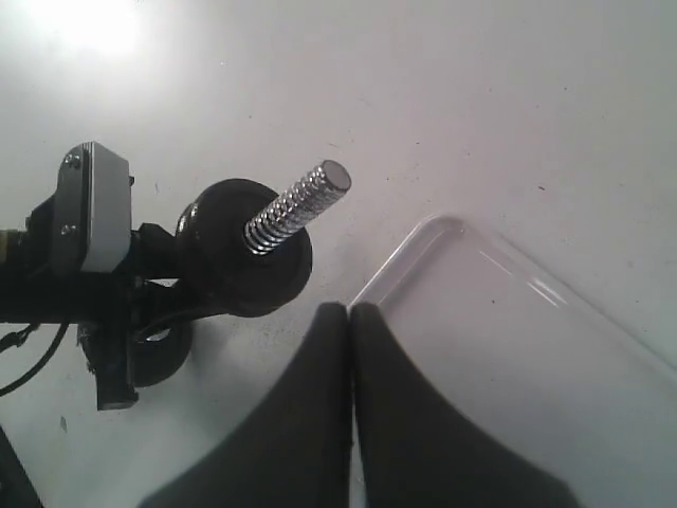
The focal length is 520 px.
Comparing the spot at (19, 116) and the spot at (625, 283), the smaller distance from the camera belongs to the spot at (625, 283).
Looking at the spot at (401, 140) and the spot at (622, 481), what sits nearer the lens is the spot at (622, 481).
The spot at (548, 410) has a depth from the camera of 13 inches.
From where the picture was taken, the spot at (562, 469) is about 13 inches away.
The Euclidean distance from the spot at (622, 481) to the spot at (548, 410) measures 2 inches.
